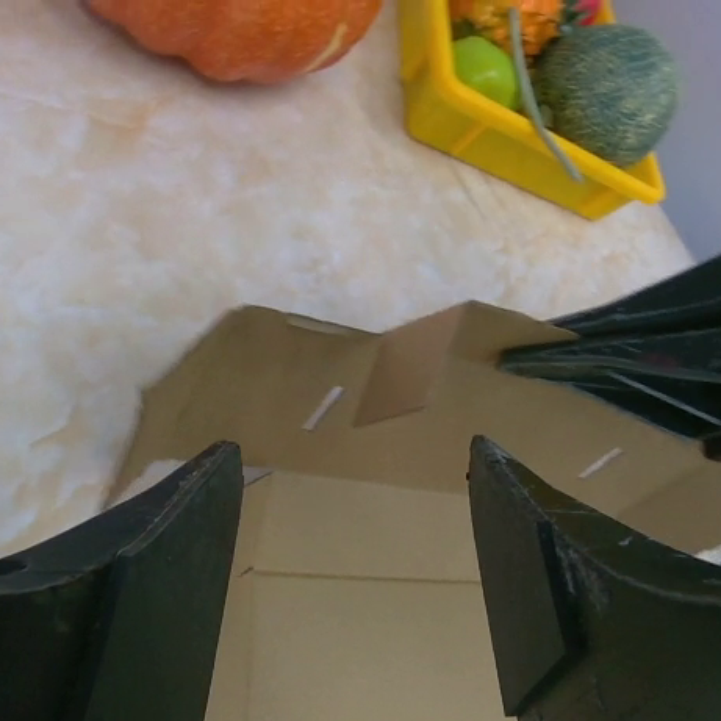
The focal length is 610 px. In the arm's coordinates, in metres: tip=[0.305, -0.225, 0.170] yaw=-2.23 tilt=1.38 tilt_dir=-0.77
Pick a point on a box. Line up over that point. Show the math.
Box: at (357, 640)
Where the gripper would land: (177, 559)
Error right in the image ≈ 0.094 m
Error up in the image ≈ -0.028 m
Image right, in the arm's axes = (cos(yaw), sin(yaw)) = (cos(-2.23), sin(-2.23)) = (-0.612, -0.790)
Image up, in the arm's axes = (-sin(yaw), cos(yaw)) = (0.790, -0.612)
Move = error right · image right + error up · image up = 0.094 · (-0.612, -0.790) + (-0.028) · (0.790, -0.612) = (-0.080, -0.057) m
New position = tip + move = (0.305, -0.225) + (-0.080, -0.057) = (0.225, -0.282) m
Distance to move = √((-0.080)² + (-0.057)²) = 0.098 m
Lined up before the move (within 0.02 m)? 0.098 ≥ 0.02, so no
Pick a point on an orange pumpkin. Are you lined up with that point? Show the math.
Orange pumpkin: at (235, 39)
Where the gripper would land: (177, 559)
Error right in the image ≈ -0.025 m (measured in the arm's xy plane; from this camera angle, the point appears right of the landing spot)
Error up in the image ≈ 0.254 m
Image right, in the arm's axes = (cos(yaw), sin(yaw)) = (cos(-2.23), sin(-2.23)) = (-0.612, -0.790)
Image up, in the arm's axes = (-sin(yaw), cos(yaw)) = (0.790, -0.612)
Move = error right · image right + error up · image up = -0.025 · (-0.612, -0.790) + 0.254 · (0.790, -0.612) = (0.216, -0.136) m
New position = tip + move = (0.305, -0.225) + (0.216, -0.136) = (0.521, -0.361) m
Distance to move = √(0.216² + (-0.136)²) = 0.255 m
Lined up (within 0.02 m)? 0.255 ≥ 0.02, so no
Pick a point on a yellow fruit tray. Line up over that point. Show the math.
Yellow fruit tray: at (451, 118)
Where the gripper would land: (177, 559)
Error right in the image ≈ 0.142 m
Error up in the image ≈ 0.318 m
Image right, in the arm's axes = (cos(yaw), sin(yaw)) = (cos(-2.23), sin(-2.23)) = (-0.612, -0.790)
Image up, in the arm's axes = (-sin(yaw), cos(yaw)) = (0.790, -0.612)
Move = error right · image right + error up · image up = 0.142 · (-0.612, -0.790) + 0.318 · (0.790, -0.612) = (0.164, -0.307) m
New position = tip + move = (0.305, -0.225) + (0.164, -0.307) = (0.469, -0.532) m
Distance to move = √(0.164² + (-0.307)²) = 0.348 m
Lined up before the move (within 0.02 m)? 0.348 ≥ 0.02, so no
